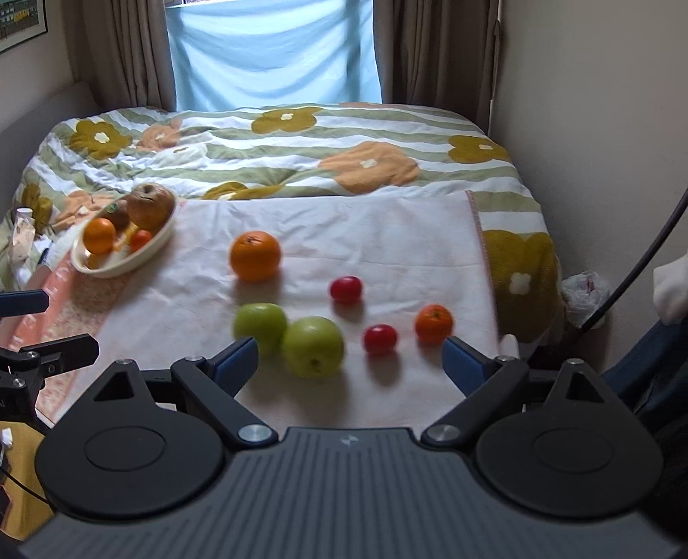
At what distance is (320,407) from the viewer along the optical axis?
0.257m

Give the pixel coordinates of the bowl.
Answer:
(125, 254)

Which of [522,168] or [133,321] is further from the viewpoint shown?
[522,168]

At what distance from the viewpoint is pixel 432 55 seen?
120.1 cm

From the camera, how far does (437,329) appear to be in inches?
11.21

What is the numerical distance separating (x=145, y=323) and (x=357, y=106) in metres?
1.208

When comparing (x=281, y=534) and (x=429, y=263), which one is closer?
(x=281, y=534)

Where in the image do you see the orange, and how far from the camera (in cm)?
(255, 255), 33.5 cm

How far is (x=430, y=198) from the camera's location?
47.0 centimetres

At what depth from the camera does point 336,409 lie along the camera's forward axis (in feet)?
0.840

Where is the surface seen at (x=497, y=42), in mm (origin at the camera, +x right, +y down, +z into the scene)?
(638, -959, 1014)

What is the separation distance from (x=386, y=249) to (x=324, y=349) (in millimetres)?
177

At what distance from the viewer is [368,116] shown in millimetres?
1131

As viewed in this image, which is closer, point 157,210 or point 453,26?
point 157,210

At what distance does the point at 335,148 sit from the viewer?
0.981 m

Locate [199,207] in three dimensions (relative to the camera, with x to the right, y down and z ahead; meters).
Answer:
(-0.236, -0.093, 0.466)

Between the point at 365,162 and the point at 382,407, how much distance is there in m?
0.772

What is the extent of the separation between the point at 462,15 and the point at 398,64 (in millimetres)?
405

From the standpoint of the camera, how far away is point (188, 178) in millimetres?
912
